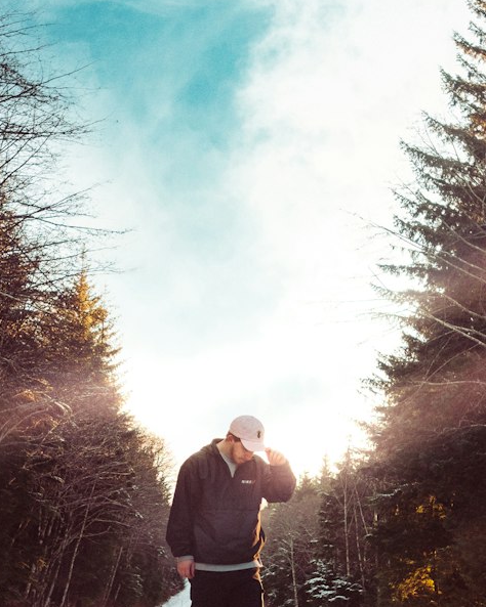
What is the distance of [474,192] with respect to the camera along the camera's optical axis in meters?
13.5

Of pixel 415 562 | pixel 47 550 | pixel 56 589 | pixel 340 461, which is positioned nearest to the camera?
pixel 415 562

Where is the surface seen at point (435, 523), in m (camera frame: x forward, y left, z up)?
(20.76, -5.57, -6.42)

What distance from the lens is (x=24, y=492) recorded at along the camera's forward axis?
78.7 ft

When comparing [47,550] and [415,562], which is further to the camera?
[47,550]

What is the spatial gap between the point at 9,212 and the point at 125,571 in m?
44.0

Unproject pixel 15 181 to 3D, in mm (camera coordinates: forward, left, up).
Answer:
(9560, 3122, 1672)

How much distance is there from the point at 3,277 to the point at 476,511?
12.7 meters

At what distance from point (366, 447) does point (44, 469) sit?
1193cm

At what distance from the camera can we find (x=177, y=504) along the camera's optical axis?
436cm

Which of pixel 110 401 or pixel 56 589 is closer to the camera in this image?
pixel 110 401

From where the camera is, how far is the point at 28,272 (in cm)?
1002

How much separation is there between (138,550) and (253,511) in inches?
1840

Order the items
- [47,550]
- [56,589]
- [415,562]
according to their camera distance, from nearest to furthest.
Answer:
[415,562] < [47,550] < [56,589]

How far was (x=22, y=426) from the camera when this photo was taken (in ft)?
62.9

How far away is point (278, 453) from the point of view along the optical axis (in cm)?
444

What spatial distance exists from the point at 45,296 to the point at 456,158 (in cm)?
985

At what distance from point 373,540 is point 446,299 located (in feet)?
31.2

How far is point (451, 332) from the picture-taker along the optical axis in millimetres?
16616

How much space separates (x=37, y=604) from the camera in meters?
28.7

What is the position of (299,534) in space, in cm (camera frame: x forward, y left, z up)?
(6731, -532, -2202)

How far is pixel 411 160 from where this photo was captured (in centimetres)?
1668

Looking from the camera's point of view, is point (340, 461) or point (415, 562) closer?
point (415, 562)
